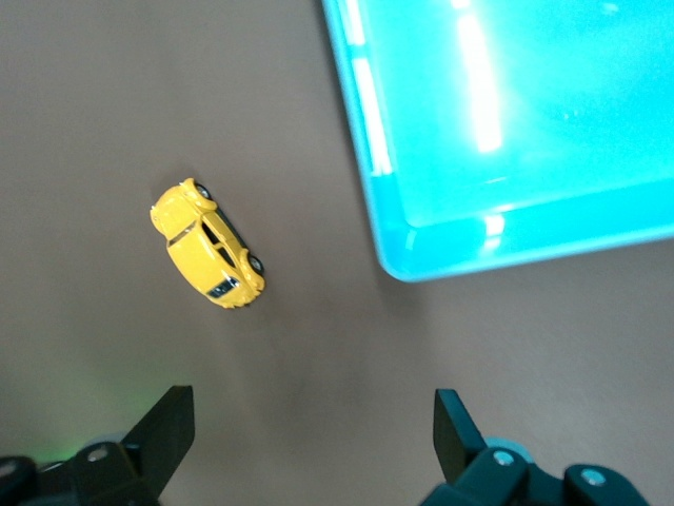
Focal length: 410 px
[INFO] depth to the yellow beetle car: 0.297 m
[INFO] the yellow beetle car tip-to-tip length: 0.107 m
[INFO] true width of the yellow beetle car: 0.054 m
